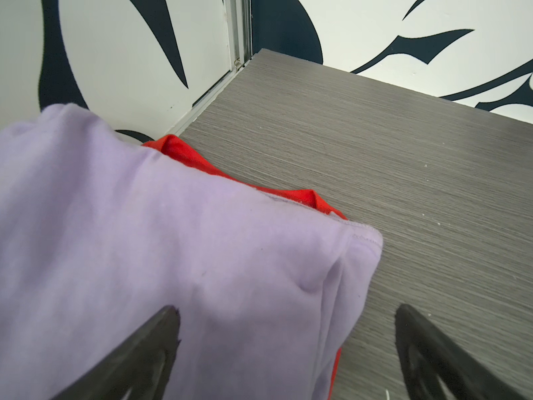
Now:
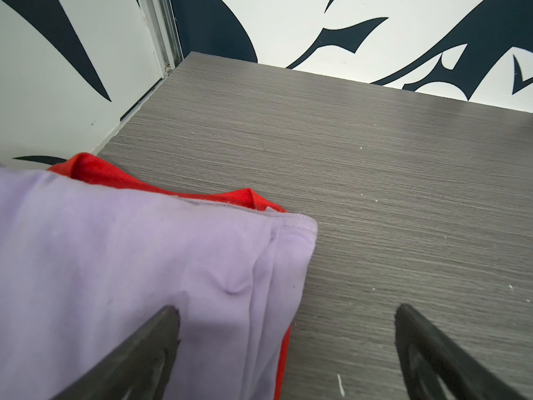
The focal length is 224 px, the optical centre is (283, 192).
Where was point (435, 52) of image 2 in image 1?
[523, 71]
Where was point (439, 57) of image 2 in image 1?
[527, 77]
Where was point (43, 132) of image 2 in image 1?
[136, 111]
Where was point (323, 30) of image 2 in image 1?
[398, 37]
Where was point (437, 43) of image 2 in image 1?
[528, 62]
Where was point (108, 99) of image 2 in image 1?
[186, 86]
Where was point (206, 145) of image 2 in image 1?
[271, 141]
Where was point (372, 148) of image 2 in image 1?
[438, 167]
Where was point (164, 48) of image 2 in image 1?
[237, 42]
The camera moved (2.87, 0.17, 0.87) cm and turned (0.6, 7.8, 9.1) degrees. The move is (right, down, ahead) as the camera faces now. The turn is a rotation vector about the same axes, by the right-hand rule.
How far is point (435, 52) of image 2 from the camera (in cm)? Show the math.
Match in image 1: (523, 71)
Lens distortion: small, but non-square pixels can throw off triangulation
Depth by eye ≈ 36.4 cm
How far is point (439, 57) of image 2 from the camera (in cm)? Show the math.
Match in image 1: (527, 77)
Lens distortion: small, but non-square pixels can throw off triangulation
Depth by eye ≈ 36.8 cm
